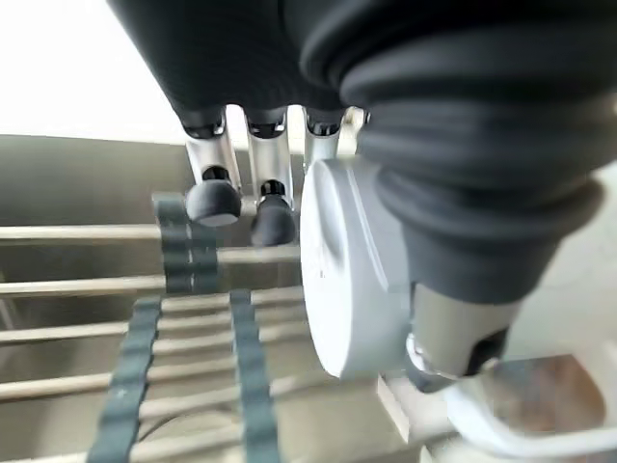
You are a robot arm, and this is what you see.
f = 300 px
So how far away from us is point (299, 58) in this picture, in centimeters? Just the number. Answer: 6.6
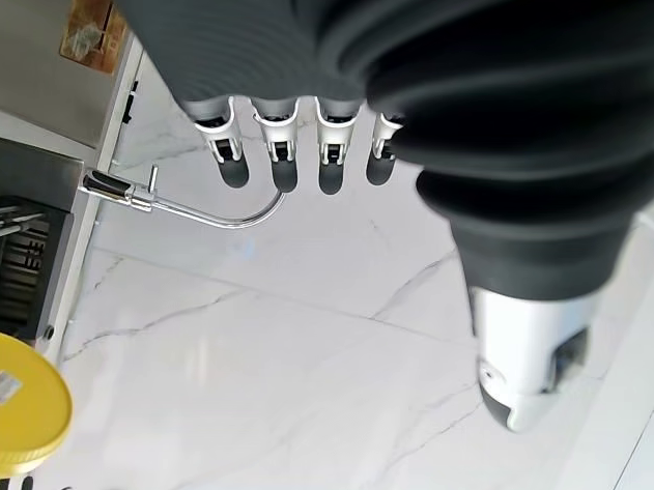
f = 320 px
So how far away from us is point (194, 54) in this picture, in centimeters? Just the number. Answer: 7.5
